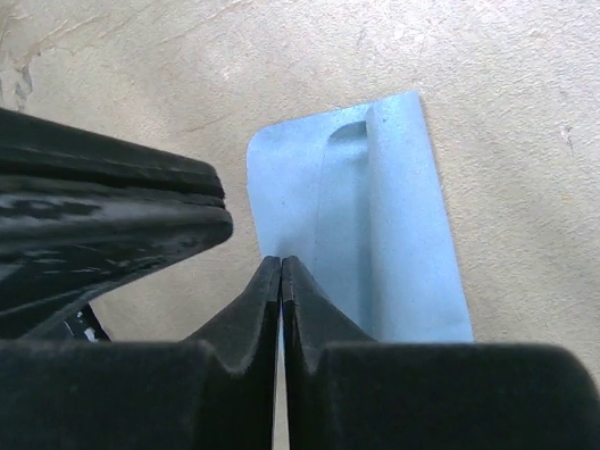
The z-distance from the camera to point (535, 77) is 0.118 m.
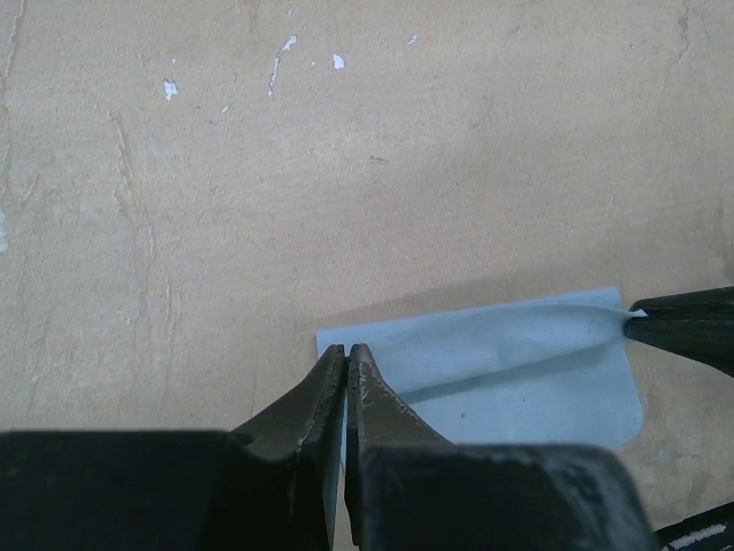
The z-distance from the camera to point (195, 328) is 0.170 m.
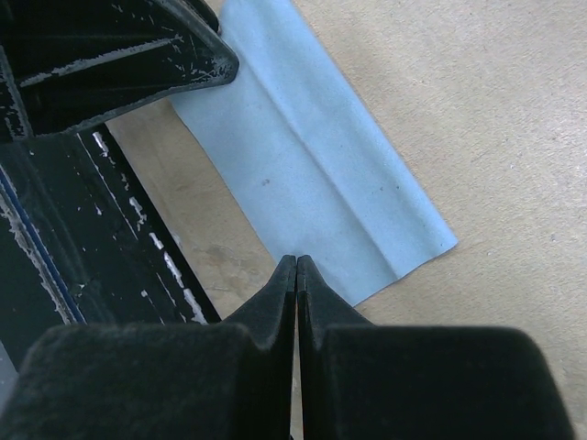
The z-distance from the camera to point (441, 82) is 0.138 m.
